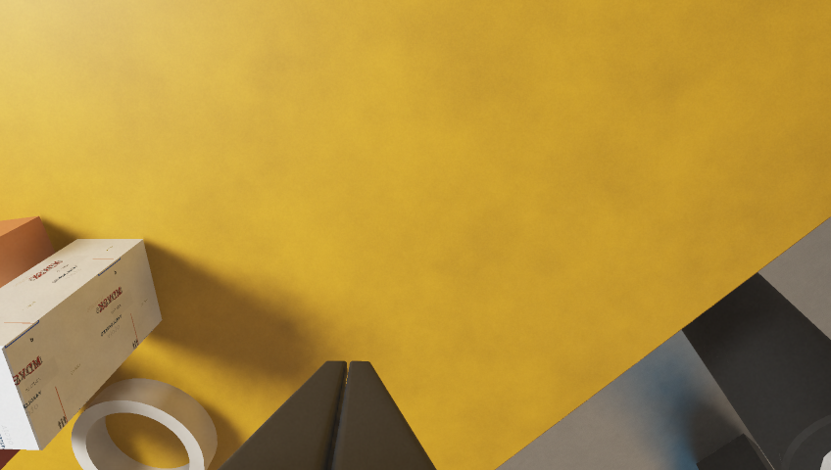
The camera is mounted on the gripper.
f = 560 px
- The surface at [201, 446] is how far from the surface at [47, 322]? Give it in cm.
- 16 cm
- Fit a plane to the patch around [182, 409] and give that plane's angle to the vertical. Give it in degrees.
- 0 degrees
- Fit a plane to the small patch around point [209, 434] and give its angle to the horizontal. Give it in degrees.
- 90 degrees
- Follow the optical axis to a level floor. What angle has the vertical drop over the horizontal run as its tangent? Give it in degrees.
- 67 degrees
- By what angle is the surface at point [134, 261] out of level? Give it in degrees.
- 90 degrees
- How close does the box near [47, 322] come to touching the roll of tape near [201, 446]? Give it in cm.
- 5 cm
